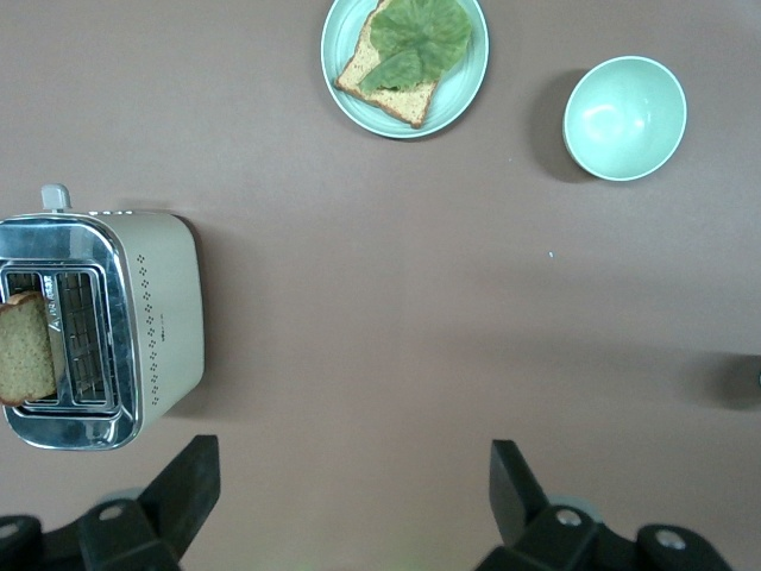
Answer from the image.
jaw tips to the toaster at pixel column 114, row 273 forward along the gripper's pointing direction ... 29 cm.
sideways alignment to the toaster ... Left: 26 cm.
wrist frame vert delta from the gripper's centerline to the toaster ... Up: 5 cm.
